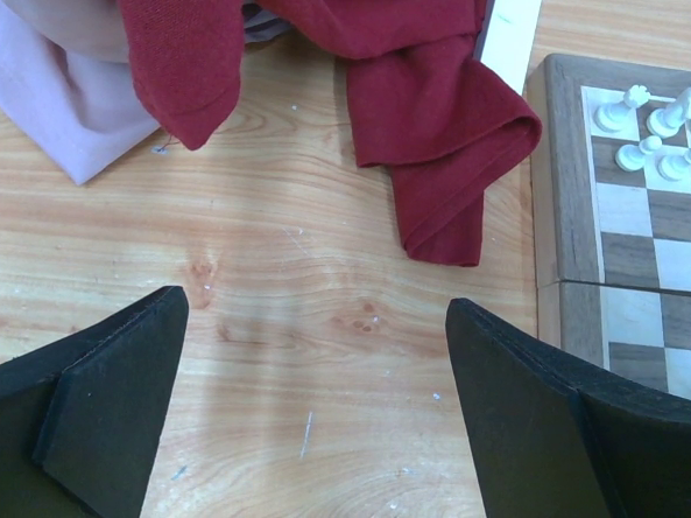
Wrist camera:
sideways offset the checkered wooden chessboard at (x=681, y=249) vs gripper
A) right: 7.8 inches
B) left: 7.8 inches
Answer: A
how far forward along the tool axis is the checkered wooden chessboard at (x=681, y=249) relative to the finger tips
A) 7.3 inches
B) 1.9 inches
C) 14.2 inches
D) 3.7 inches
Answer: D
